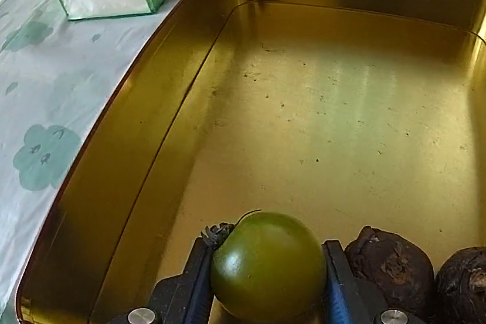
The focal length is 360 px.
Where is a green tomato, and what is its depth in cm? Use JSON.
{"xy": [269, 267], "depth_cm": 9.8}
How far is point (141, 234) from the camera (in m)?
0.150
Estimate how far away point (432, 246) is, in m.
0.136
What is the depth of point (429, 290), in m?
0.109
